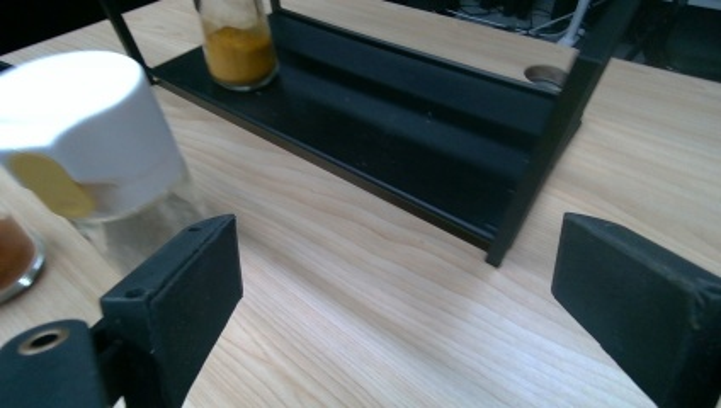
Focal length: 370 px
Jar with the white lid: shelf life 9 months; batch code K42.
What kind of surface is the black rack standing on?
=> It is standing on a light wood-grain tabletop.
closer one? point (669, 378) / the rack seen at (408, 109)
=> point (669, 378)
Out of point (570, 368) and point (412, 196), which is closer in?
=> point (570, 368)
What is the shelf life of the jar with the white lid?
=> 9 months
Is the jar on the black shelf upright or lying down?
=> Upright
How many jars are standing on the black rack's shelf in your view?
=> There is one jar on the shelf.
